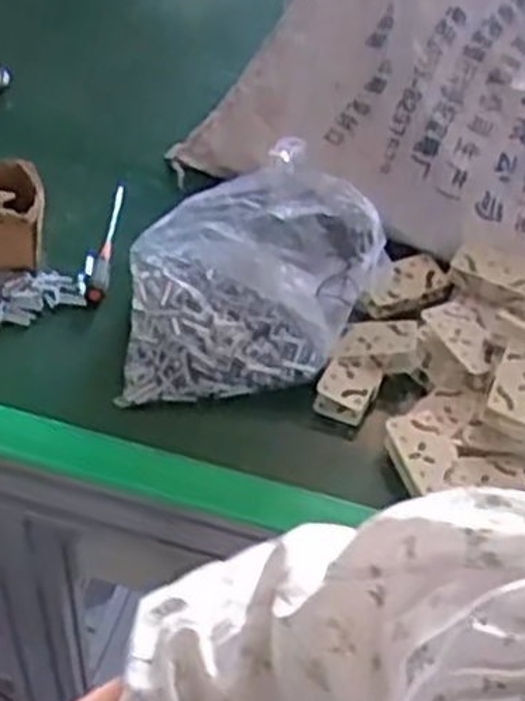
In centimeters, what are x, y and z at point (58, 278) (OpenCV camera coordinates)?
(-18.9, -6.6, 88.9)

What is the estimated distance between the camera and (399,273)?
2.929 feet

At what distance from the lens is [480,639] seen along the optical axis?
1.017 ft

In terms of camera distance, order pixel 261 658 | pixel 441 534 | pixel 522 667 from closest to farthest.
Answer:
pixel 522 667
pixel 441 534
pixel 261 658

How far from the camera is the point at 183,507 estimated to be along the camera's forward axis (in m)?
0.726

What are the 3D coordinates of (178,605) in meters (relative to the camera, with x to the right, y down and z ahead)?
(-0.038, 0.116, 0.430)

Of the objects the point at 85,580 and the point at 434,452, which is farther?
the point at 85,580

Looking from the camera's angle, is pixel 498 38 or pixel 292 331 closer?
pixel 292 331

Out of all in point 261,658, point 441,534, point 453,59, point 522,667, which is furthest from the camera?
point 453,59

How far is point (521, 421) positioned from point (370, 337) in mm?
145

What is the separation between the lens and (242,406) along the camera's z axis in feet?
2.603

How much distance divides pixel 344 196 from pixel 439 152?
164 mm

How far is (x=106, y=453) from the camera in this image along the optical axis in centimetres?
74.6

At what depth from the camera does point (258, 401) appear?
31.26 inches

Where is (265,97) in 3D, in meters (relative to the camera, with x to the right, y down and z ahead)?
(0.002, -0.271, 1.053)

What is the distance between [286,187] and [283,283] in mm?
92

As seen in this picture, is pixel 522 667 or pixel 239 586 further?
pixel 239 586

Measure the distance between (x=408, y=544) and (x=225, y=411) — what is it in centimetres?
44.2

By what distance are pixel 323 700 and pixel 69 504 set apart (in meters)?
0.435

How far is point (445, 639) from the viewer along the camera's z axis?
12.51 inches

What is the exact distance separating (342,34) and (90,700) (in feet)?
2.629

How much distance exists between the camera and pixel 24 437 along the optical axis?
2.452 ft

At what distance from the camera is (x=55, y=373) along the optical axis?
2.649 ft
